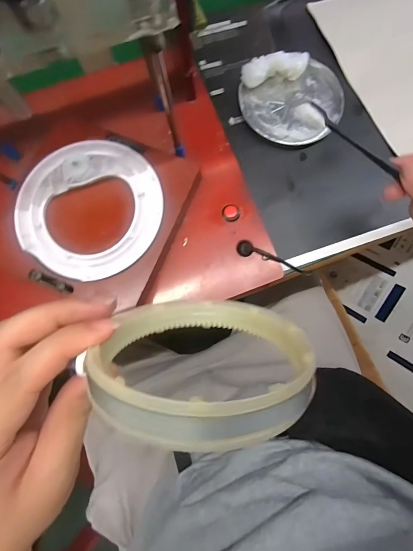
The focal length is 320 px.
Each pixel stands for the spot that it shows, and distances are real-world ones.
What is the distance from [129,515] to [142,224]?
41.8 centimetres

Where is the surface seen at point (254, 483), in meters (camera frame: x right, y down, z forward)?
(0.051, 0.209, 0.358)

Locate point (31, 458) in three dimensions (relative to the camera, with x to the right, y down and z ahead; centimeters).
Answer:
(-9.3, 9.5, 19.0)

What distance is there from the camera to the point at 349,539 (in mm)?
294

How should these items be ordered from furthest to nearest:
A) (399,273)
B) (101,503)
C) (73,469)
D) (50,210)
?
(399,273), (101,503), (50,210), (73,469)

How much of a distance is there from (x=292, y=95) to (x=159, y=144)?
0.194 m

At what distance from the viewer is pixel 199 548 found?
1.104ft

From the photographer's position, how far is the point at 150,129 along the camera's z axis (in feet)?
1.075

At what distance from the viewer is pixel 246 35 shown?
0.388m

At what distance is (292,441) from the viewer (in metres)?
0.403

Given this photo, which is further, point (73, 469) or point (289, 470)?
point (289, 470)

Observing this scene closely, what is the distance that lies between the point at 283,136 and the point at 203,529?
430mm

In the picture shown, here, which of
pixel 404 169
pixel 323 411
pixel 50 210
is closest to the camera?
pixel 404 169

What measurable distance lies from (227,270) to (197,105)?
0.619 feet

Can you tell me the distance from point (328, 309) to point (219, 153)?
0.357 m

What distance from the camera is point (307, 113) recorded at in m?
0.250

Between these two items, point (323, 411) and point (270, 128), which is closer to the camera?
point (270, 128)

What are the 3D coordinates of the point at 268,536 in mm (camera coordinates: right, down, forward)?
(56, 224, 310)

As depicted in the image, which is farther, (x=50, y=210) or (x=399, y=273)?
(x=399, y=273)

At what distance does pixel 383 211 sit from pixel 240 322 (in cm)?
26.9

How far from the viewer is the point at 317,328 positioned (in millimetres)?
548

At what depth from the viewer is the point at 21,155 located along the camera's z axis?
0.341 m

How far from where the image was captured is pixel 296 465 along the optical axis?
366 mm
